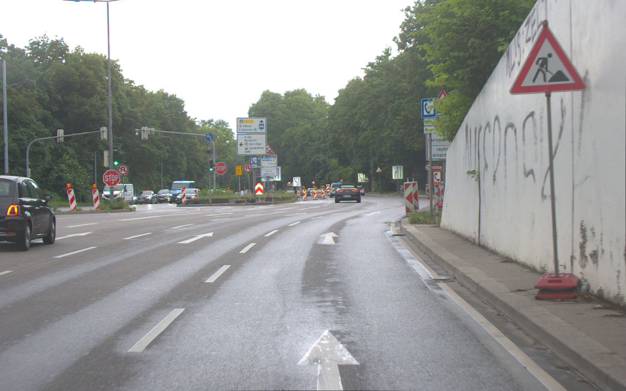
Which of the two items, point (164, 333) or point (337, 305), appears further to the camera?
point (337, 305)

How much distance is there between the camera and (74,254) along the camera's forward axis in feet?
67.8

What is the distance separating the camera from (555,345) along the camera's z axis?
9557mm

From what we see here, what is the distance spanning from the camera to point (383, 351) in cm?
955

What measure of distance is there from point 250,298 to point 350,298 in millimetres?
1225

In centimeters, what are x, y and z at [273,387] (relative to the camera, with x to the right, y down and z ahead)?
(-27, 139, 797)

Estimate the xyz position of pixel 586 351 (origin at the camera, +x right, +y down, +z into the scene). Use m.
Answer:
(2.15, 1.24, 8.70)

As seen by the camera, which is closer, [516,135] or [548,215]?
[548,215]

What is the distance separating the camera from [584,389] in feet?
26.0

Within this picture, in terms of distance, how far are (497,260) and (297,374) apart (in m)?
9.32

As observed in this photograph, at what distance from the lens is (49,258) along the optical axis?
64.5 feet

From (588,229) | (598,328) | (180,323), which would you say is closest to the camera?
(598,328)

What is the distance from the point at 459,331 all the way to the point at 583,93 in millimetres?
3068

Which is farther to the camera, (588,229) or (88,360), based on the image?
(588,229)

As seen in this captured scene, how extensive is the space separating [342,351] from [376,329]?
1.38m

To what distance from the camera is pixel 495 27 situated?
1964 centimetres

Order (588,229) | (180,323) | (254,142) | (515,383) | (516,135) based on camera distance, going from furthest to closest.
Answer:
1. (254,142)
2. (516,135)
3. (588,229)
4. (180,323)
5. (515,383)

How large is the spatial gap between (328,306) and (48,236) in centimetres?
1170

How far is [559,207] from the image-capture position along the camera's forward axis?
46.6 ft

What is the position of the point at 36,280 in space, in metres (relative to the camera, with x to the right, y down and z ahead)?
(-3.89, 1.26, 15.82)

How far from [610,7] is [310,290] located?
5340mm

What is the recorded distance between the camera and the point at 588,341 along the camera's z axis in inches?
362

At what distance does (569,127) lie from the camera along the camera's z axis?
13.7 metres
